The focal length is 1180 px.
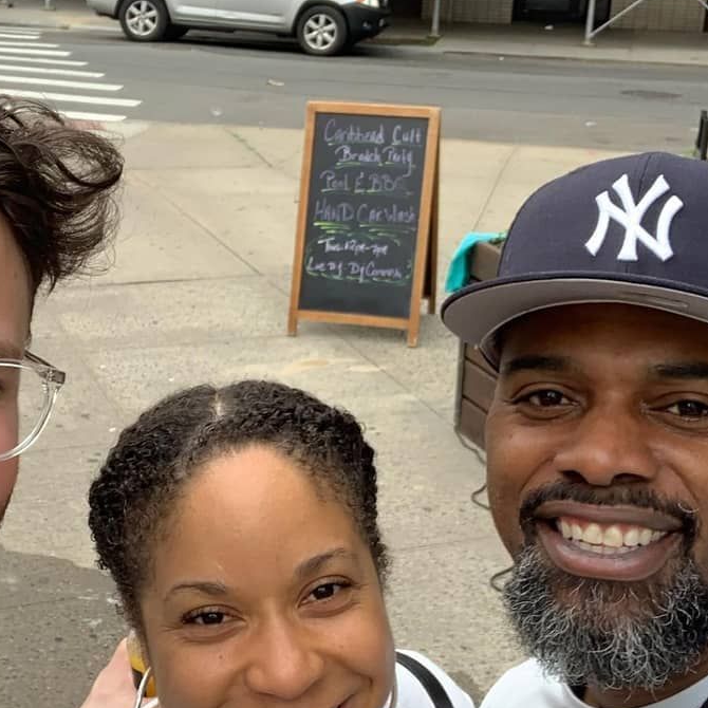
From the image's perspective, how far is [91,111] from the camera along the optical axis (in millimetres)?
13453

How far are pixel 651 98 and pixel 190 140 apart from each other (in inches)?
294

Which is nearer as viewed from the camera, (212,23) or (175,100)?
(175,100)

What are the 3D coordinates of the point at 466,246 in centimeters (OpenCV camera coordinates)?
(55, -53, 591)

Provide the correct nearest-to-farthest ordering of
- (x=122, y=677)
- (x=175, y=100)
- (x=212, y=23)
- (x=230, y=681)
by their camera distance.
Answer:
(x=230, y=681) → (x=122, y=677) → (x=175, y=100) → (x=212, y=23)

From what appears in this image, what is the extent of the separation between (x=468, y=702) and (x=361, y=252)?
5.23 meters

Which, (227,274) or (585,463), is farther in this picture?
(227,274)

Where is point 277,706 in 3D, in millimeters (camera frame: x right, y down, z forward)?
(-101, 469, 1542)

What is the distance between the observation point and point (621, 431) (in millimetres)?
1704

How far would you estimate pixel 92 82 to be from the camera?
15.4m

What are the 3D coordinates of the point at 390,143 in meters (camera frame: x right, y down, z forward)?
(0.22, -1.27, 7.24)

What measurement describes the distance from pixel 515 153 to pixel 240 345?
238 inches

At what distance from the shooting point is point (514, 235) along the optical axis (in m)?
1.90

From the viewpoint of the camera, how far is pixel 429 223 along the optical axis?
7135mm

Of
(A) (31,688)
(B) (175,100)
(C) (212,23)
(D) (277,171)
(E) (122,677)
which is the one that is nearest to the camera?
(E) (122,677)

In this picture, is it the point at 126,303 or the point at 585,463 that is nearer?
the point at 585,463

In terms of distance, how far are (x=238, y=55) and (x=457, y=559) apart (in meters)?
15.0

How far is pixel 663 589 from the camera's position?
66.3 inches

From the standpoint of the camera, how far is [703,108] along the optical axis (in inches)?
631

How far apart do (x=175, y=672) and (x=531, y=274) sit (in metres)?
0.76

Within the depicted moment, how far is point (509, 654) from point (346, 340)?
3.30m

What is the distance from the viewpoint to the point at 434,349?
23.4 ft

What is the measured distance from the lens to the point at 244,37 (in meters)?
20.8
